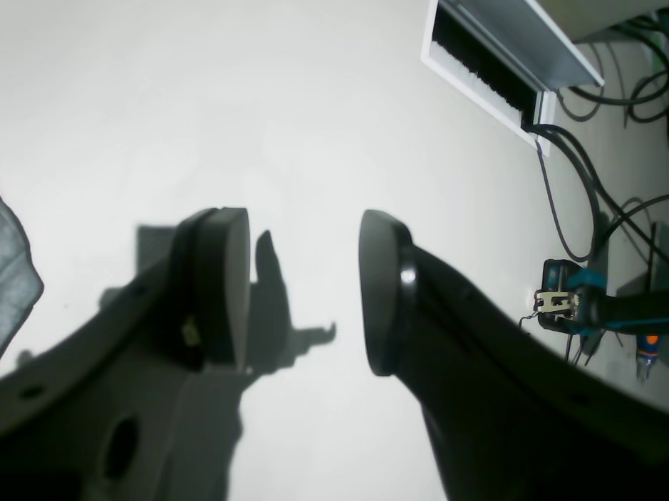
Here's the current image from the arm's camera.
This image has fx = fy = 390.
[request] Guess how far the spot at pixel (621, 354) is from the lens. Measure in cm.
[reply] 61.4 centimeters
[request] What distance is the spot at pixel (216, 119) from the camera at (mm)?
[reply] 253 millimeters
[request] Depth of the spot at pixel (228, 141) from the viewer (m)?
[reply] 0.257 meters
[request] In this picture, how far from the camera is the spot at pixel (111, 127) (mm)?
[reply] 215 millimeters
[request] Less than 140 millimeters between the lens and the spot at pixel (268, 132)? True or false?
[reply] false
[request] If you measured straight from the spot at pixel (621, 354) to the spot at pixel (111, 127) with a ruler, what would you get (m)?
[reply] 0.715 meters
